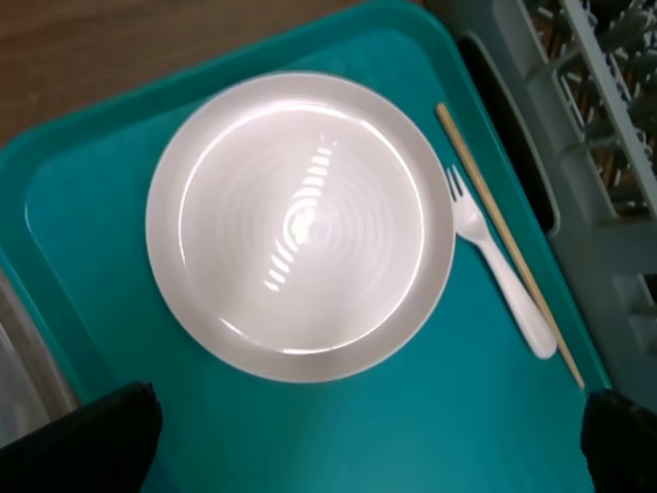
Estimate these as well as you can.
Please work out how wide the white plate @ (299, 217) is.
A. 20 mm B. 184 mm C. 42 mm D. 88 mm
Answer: B. 184 mm
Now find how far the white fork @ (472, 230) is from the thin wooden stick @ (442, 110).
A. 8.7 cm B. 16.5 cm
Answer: A. 8.7 cm
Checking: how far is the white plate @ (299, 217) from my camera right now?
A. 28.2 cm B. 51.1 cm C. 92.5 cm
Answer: A. 28.2 cm
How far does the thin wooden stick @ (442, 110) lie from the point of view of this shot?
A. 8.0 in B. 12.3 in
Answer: B. 12.3 in
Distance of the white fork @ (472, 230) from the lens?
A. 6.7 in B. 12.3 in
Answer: B. 12.3 in
